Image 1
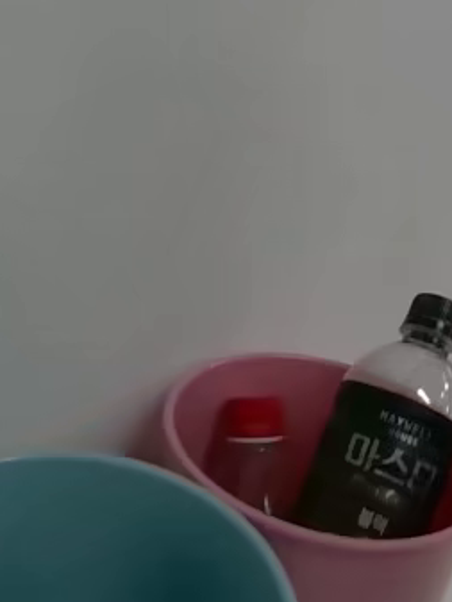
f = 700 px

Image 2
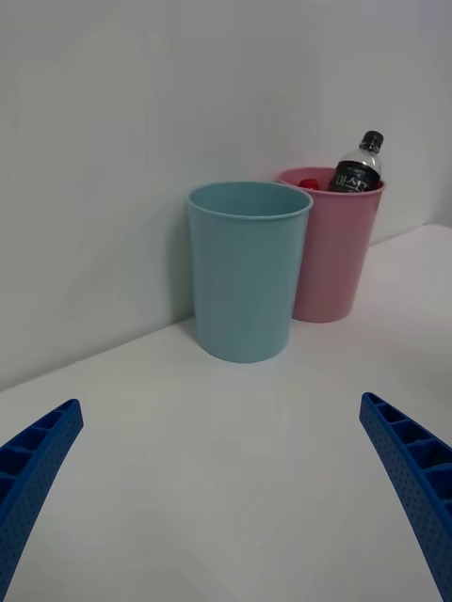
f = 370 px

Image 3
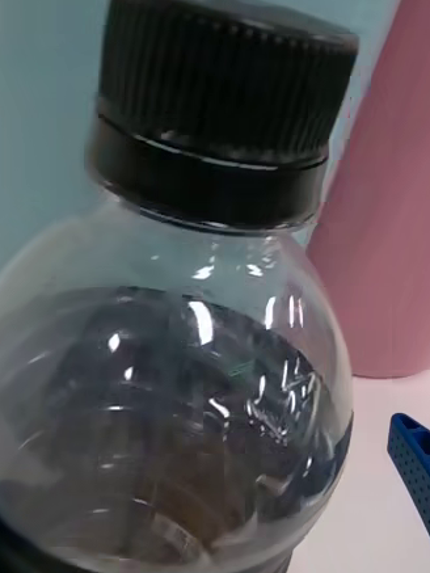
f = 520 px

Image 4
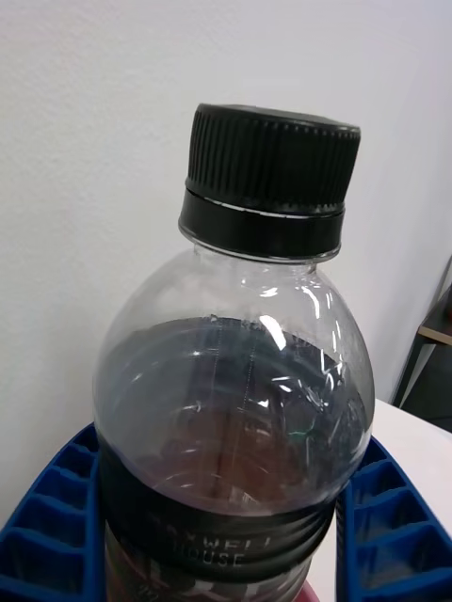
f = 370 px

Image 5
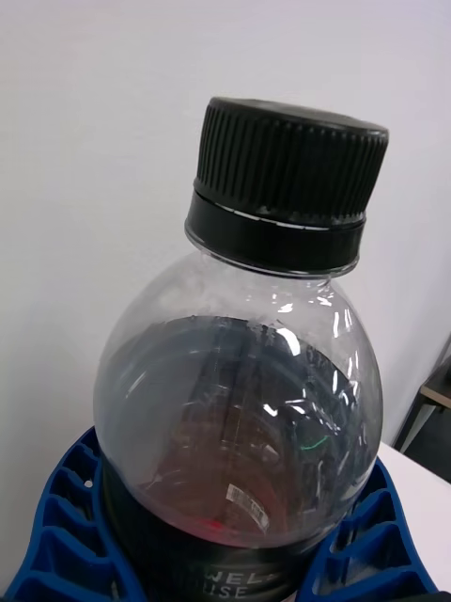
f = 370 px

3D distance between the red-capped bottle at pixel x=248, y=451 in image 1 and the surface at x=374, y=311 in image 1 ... 7.7 inches
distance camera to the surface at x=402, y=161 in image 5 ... 15.1 inches
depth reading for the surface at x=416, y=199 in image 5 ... 17.7 inches
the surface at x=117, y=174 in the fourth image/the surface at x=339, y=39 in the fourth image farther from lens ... the surface at x=339, y=39 in the fourth image
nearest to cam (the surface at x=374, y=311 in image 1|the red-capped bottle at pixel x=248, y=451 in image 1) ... the red-capped bottle at pixel x=248, y=451 in image 1
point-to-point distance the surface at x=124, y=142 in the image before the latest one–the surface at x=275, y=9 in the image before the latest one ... 5.1 inches
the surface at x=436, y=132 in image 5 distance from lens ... 16.4 inches
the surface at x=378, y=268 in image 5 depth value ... 17.6 inches
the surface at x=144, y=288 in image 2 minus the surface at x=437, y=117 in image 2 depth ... -10.1 inches
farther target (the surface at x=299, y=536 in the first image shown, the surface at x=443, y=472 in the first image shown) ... the surface at x=443, y=472 in the first image shown
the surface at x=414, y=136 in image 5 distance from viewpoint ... 15.0 inches
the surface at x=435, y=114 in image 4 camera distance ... 20.1 inches
